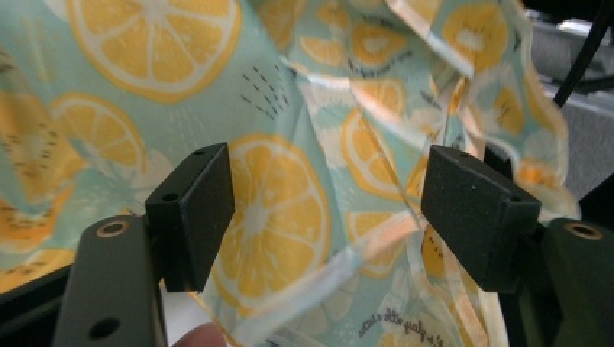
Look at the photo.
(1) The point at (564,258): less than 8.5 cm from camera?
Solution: Yes
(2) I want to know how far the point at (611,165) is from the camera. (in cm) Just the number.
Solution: 100.3
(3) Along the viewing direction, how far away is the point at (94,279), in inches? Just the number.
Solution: 2.3
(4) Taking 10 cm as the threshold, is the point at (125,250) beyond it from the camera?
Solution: No
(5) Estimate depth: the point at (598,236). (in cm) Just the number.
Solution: 6.6
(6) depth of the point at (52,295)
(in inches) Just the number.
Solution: 2.6
